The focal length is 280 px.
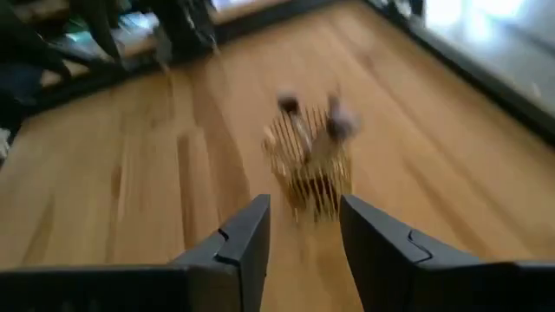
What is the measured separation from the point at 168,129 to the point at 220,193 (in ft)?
0.562

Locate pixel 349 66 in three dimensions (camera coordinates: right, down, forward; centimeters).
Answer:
(10.5, -14.5, 44.4)

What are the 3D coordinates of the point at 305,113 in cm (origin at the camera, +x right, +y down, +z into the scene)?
(3.1, -6.3, 40.0)

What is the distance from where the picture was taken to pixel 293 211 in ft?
1.005

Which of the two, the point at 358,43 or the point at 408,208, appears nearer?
the point at 408,208

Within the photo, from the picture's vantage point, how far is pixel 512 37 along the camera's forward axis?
41.0 cm

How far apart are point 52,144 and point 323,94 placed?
0.480 metres

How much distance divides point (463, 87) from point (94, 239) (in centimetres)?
50.9

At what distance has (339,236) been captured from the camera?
0.282 metres

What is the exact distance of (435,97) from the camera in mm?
366

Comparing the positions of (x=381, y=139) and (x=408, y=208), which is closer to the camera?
(x=408, y=208)

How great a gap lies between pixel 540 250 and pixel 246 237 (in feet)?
0.943

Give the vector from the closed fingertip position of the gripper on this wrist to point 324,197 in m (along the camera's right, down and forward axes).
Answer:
(0.029, 0.019, 0.161)

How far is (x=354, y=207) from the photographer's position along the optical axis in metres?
0.091

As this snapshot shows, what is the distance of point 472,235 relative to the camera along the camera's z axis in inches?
10.04

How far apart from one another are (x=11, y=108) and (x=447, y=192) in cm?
75.7

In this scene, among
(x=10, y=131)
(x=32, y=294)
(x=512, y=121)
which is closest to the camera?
(x=32, y=294)

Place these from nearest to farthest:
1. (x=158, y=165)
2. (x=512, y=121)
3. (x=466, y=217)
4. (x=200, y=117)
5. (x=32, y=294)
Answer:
1. (x=32, y=294)
2. (x=466, y=217)
3. (x=512, y=121)
4. (x=158, y=165)
5. (x=200, y=117)

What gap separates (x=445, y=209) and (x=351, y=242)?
0.755ft

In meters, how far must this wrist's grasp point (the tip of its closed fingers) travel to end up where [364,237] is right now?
0.031

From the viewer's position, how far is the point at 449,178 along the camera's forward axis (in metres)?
0.294

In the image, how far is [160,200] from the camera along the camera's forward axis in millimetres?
360

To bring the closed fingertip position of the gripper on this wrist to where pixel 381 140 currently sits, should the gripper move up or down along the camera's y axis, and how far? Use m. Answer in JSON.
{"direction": "up", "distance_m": 0.039}

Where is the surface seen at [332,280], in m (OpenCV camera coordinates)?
(0.045, 0.113, 0.258)

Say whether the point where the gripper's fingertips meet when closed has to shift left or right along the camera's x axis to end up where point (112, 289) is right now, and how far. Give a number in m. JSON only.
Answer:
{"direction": "left", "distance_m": 0.031}

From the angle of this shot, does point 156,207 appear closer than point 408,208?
No

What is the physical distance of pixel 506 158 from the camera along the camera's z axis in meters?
0.293
